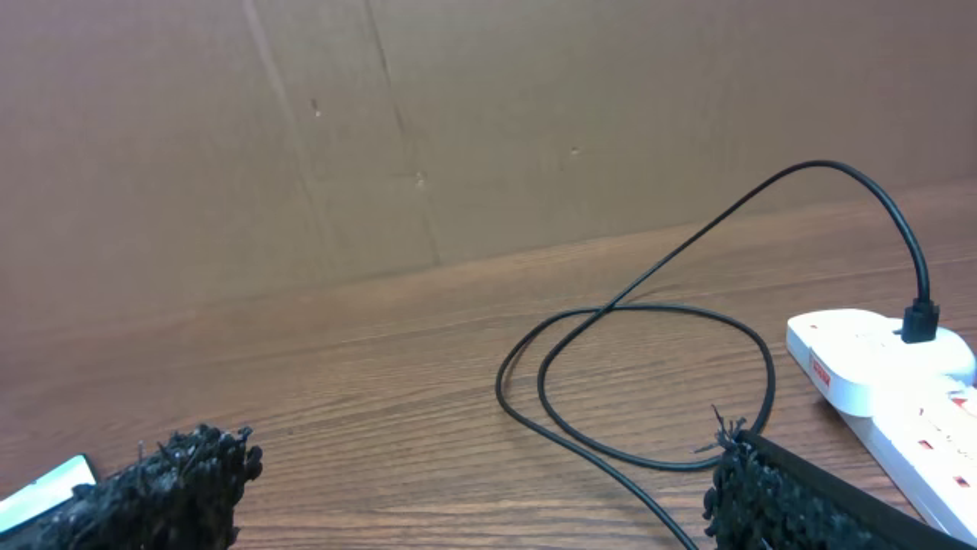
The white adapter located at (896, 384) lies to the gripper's right.
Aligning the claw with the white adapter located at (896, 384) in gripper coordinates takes 21.3 cm to the right and 8.7 cm down.
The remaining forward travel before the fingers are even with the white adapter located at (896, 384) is 13.8 cm.
